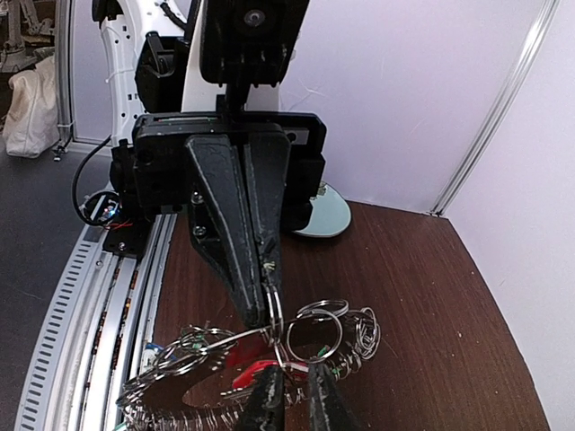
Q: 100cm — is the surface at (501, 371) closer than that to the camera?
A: yes
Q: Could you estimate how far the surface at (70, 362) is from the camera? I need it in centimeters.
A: Around 27.5cm.
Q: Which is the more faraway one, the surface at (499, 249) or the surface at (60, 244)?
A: Looks like the surface at (499, 249).
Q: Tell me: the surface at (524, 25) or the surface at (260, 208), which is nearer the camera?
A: The surface at (260, 208) is closer.
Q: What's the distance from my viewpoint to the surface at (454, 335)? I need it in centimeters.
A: Around 48.1cm.
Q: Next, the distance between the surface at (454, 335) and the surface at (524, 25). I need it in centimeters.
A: The distance is about 74.0cm.
